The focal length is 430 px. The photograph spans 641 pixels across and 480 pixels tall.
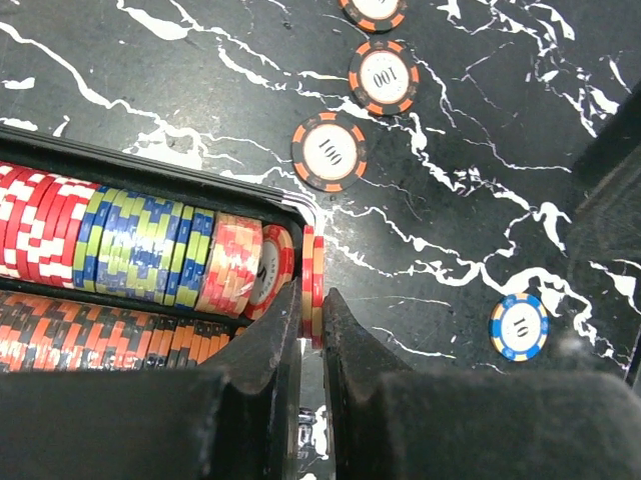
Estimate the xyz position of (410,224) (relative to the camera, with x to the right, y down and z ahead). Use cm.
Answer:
(4.8, -0.8, 23.4)

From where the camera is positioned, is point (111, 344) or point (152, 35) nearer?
point (111, 344)

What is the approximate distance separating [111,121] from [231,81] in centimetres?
5.8

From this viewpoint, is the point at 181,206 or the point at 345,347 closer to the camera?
the point at 345,347

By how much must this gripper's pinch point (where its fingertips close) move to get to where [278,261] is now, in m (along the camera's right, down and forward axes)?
(-0.013, -0.011, 0.019)

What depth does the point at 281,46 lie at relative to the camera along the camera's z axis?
0.214 metres

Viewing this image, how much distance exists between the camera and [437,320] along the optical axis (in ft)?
0.783

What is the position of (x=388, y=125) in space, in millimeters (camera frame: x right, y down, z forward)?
(36, -61, 231)

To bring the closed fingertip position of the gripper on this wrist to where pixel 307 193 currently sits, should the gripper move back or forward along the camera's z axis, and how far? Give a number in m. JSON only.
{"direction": "forward", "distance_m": 0.068}

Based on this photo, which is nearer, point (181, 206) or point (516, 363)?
point (181, 206)

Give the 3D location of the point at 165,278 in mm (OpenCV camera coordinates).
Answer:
(-54, 13, 151)

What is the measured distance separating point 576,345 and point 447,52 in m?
0.195

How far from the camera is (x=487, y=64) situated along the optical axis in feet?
0.822

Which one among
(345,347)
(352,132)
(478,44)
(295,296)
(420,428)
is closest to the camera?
(420,428)

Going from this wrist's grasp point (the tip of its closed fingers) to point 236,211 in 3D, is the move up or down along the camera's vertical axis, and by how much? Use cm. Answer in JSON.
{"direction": "up", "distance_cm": 3.1}

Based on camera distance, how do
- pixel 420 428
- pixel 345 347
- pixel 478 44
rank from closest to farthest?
pixel 420 428 < pixel 345 347 < pixel 478 44

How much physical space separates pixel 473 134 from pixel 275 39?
0.121m

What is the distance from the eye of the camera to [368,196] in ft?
0.745

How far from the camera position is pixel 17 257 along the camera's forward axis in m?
0.139

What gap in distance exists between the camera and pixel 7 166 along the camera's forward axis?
14.5cm

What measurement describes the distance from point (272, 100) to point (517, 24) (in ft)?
0.523

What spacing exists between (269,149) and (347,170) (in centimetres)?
4.0

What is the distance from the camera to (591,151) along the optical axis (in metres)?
0.196

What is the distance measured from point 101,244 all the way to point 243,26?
0.128 meters

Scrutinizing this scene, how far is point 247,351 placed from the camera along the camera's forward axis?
0.289 feet

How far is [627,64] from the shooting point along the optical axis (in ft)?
0.932

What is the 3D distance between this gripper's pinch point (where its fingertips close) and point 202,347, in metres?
0.046
